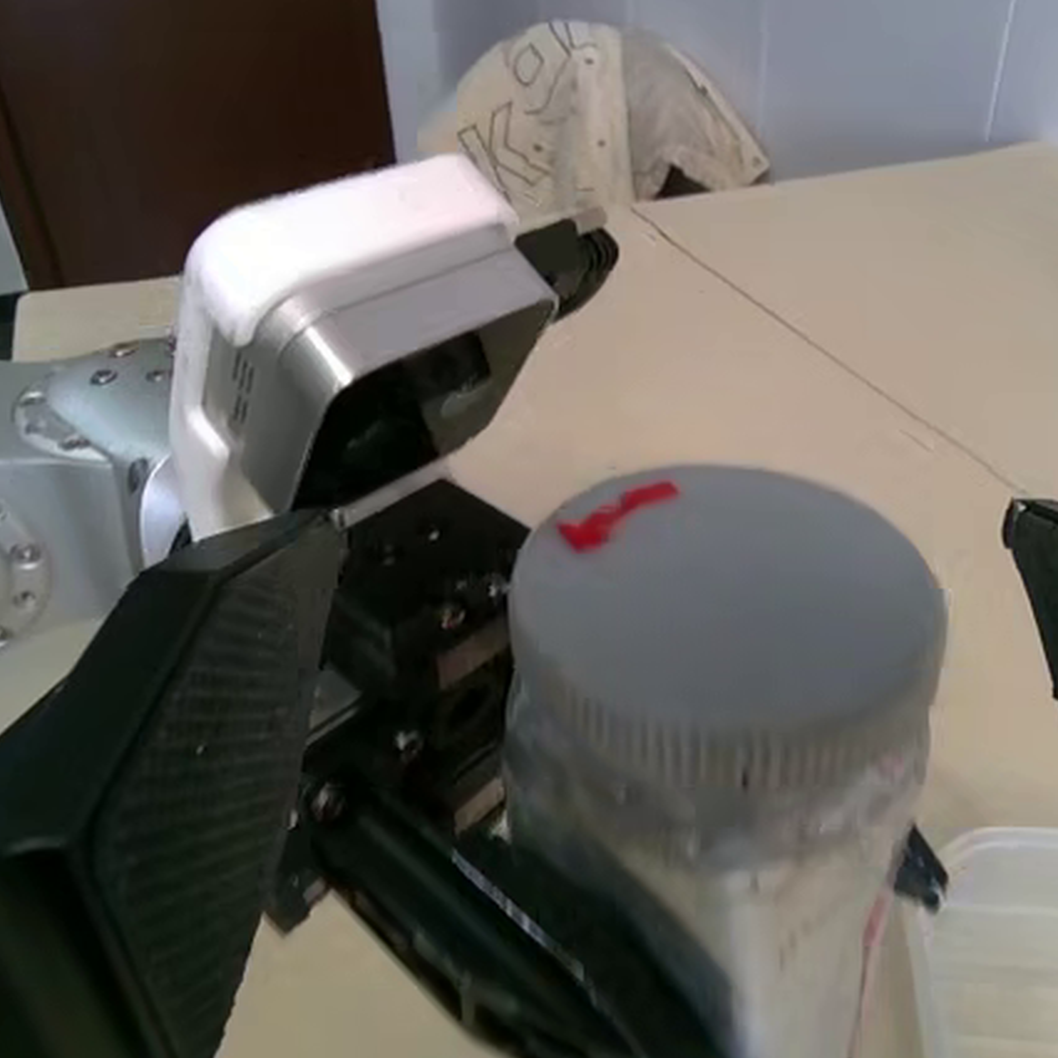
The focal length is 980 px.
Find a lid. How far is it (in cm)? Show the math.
Location: (726, 594)
Edges: (509, 614), (943, 642)
Size in pixels = sqrt((943 - 509)**2 + (642 - 614)**2) = 435 px
Physical size ~ 4.1 cm
Depth = focal length * physical size / size in pixels = 980 * 4.1 / 435 = 9.2 cm
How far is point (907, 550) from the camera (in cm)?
10.2
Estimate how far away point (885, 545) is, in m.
0.103
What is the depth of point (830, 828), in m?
0.090
